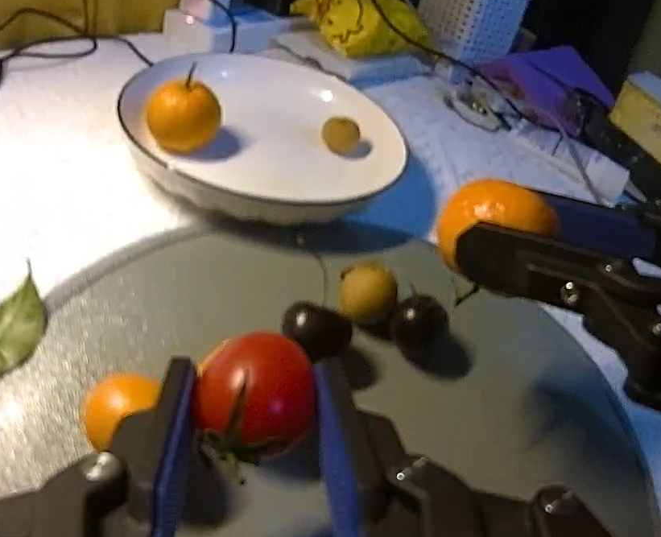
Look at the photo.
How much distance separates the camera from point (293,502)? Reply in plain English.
I'd say 0.157 m.
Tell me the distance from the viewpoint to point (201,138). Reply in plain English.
Estimated at 0.263 m.
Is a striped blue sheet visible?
No.
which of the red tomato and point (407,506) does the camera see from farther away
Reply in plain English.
Farther: the red tomato
